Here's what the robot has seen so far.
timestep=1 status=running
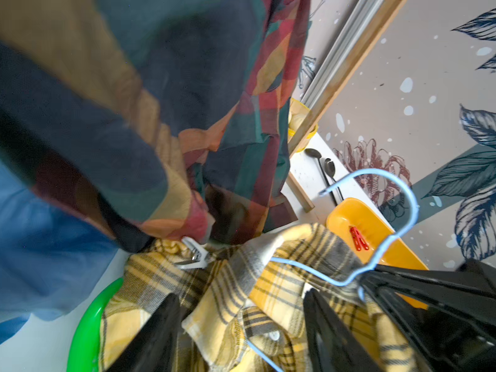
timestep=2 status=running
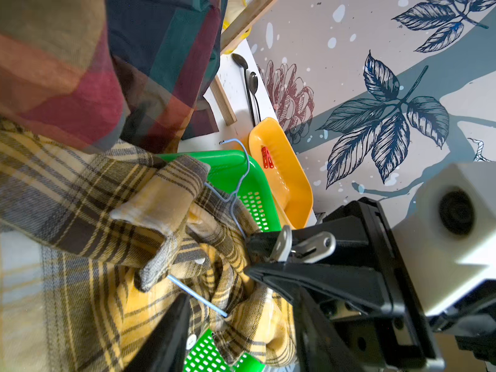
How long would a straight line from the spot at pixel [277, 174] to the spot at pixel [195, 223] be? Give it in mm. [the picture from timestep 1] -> The direct distance between the spot at pixel [277, 174] and the spot at pixel [195, 223] works out to 325 mm.
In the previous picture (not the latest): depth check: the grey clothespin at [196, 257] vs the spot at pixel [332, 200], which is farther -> Out of the grey clothespin at [196, 257] and the spot at pixel [332, 200], the one further from the camera is the spot at pixel [332, 200].
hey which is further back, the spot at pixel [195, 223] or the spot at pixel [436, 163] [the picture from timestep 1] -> Between the spot at pixel [436, 163] and the spot at pixel [195, 223], the one that lies farther from the camera is the spot at pixel [436, 163].
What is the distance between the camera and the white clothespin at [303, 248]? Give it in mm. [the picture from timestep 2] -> The range from the camera to the white clothespin at [303, 248] is 139 mm.
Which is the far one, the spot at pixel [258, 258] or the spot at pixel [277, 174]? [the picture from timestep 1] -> Comparing the spot at pixel [277, 174] and the spot at pixel [258, 258], the more distant object is the spot at pixel [277, 174].
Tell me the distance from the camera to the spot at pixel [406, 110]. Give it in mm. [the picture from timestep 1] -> The depth of the spot at pixel [406, 110] is 578 mm.
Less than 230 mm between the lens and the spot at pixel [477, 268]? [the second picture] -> yes
